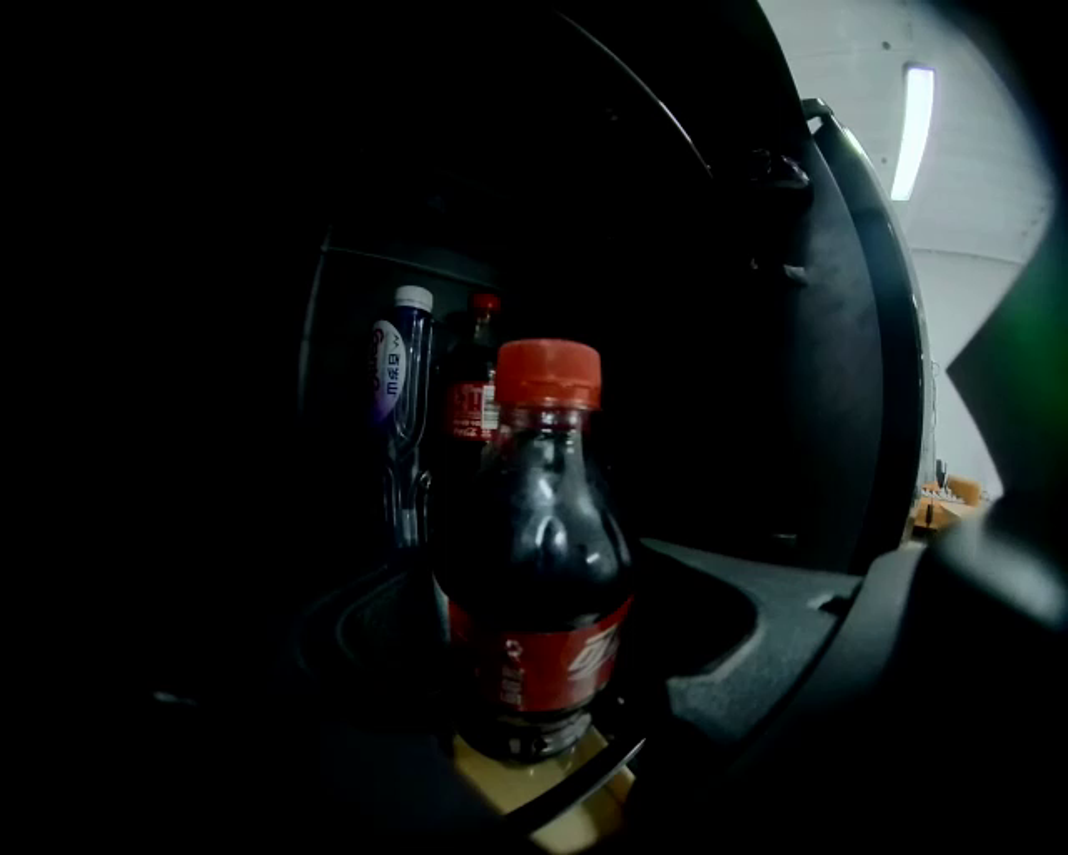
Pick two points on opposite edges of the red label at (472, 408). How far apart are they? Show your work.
Actual size ~ 4.3 cm
Opposite edges: (472, 383), (472, 438)
Size in pixels = 438 - 383 = 55 px
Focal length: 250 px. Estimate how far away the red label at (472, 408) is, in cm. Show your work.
Depth = focal length * actual size / size in pixels = 250 * 4.3 / 55 = 19.5 cm
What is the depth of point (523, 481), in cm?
9.0
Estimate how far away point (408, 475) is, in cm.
17.8
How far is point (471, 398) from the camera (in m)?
0.193
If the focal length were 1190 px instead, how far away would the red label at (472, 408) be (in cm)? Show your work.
Depth = focal length * actual size / size in pixels = 1190 * 4.3 / 55 = 93.0 cm
